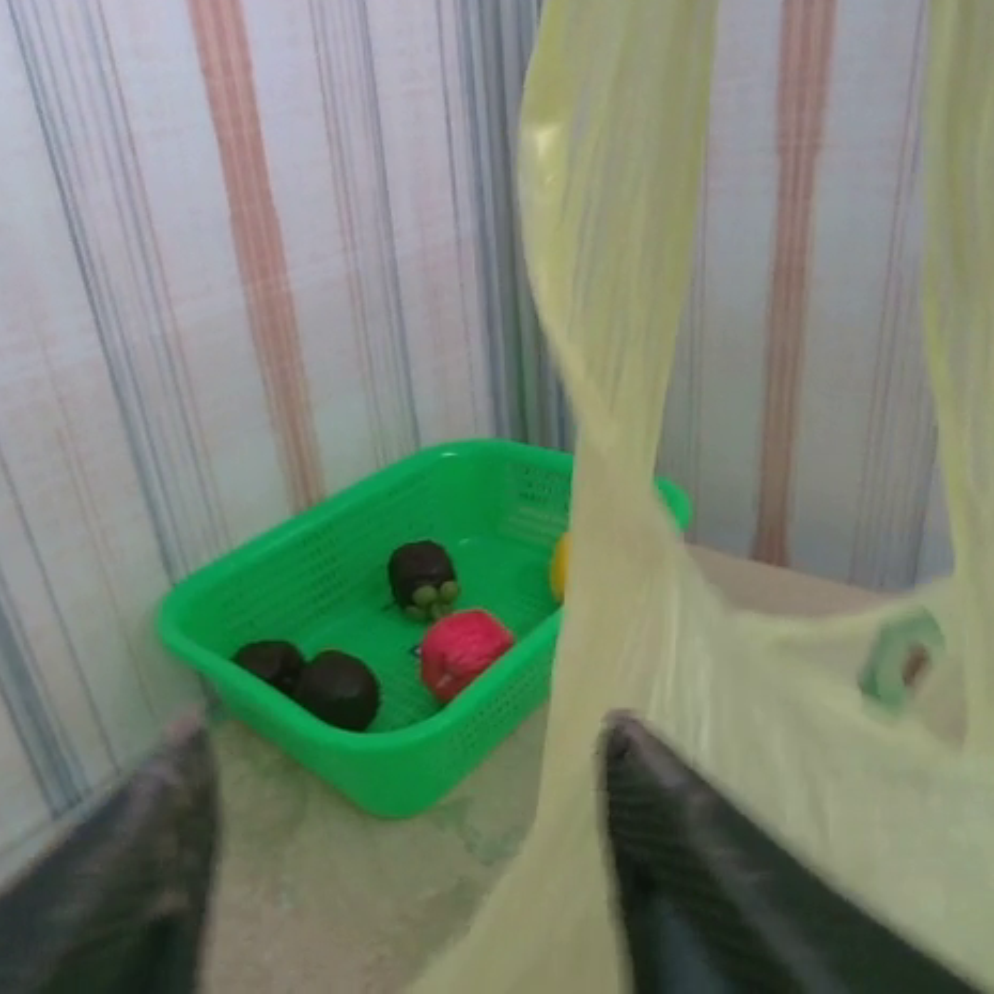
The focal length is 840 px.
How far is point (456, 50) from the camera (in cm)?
73.0
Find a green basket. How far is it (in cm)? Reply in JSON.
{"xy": [308, 582], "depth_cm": 69.6}
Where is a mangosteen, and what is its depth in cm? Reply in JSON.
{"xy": [338, 689], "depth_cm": 56.0}
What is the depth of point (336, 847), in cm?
50.6
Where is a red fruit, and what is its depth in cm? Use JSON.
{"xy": [471, 640], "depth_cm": 57.0}
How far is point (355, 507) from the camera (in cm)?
72.5
